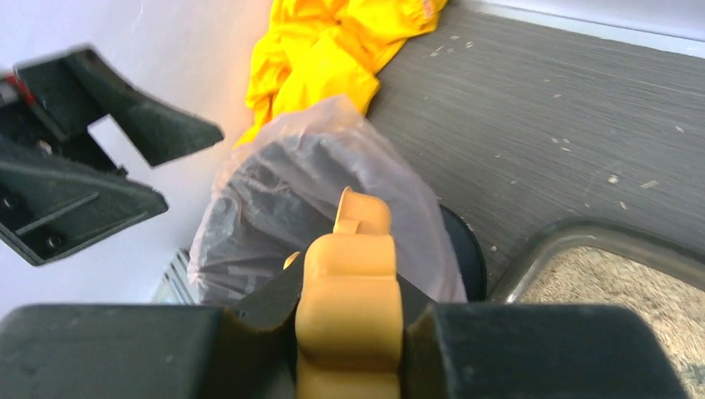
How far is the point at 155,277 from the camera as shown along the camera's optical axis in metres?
0.868

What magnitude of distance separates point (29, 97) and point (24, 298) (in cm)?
66.5

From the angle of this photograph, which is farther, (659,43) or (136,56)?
(136,56)

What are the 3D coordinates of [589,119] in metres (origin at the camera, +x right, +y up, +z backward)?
(0.295, 0.104, -0.436)

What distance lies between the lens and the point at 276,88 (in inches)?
27.75

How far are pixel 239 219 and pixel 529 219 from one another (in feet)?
1.149

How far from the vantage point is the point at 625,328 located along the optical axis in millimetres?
37

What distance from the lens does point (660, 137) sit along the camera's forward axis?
39.1 cm

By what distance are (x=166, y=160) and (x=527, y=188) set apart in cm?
41.2

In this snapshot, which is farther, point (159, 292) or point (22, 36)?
point (159, 292)

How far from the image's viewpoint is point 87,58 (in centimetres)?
26.3

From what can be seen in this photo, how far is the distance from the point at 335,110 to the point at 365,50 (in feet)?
1.220

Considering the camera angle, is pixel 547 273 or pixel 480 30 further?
pixel 480 30

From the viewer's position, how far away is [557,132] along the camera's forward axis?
45.3 centimetres

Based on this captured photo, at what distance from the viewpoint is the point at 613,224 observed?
33.4 centimetres

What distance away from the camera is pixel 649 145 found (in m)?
0.395

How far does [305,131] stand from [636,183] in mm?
366

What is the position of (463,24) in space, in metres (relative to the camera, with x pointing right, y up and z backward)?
(0.186, 0.289, -0.574)

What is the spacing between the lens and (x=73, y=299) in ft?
2.478

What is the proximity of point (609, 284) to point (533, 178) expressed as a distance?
150 millimetres

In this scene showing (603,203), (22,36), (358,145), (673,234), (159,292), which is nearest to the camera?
(358,145)

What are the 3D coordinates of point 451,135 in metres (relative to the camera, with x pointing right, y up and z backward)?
(0.155, 0.104, -0.538)

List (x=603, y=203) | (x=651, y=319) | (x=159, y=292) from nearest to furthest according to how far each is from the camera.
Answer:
(x=651, y=319)
(x=603, y=203)
(x=159, y=292)
